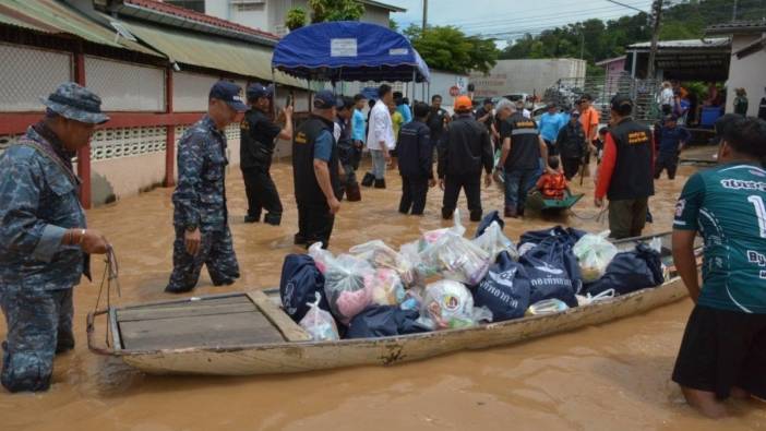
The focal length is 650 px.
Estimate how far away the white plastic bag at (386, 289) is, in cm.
455.9
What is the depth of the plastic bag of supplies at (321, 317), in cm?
426.8
